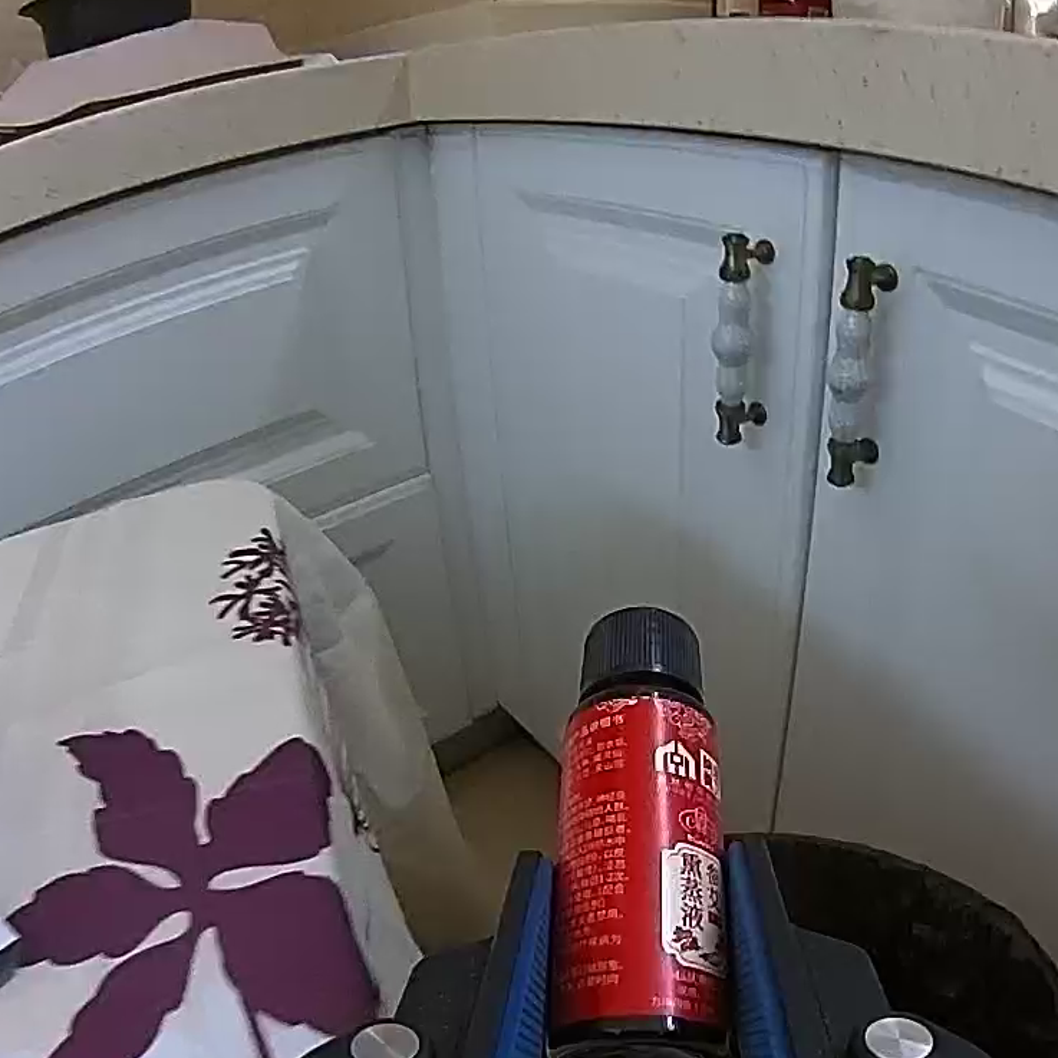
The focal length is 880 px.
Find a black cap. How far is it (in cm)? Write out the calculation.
Location: (638, 643)
Edges: (583, 653), (700, 654)
Size in the image = √((700 - 583)² + (654 - 653)²) = 117 px
True size ≈ 1.8 cm
Distance from the camera = focal length × true size / size in the image = 880 × 1.8 / 117 = 13.5 cm
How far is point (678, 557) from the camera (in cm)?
59.9
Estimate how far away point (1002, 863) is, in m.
0.476
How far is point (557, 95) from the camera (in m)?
0.447
